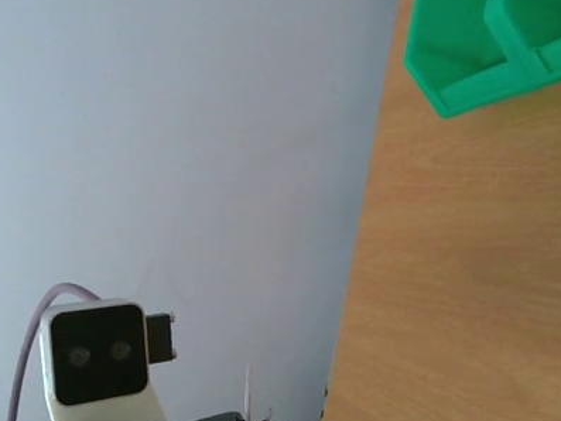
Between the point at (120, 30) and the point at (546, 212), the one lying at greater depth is the point at (120, 30).
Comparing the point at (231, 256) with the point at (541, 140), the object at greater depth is the point at (231, 256).
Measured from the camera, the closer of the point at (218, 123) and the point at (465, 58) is the point at (465, 58).
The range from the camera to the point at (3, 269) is 64.4 centimetres.
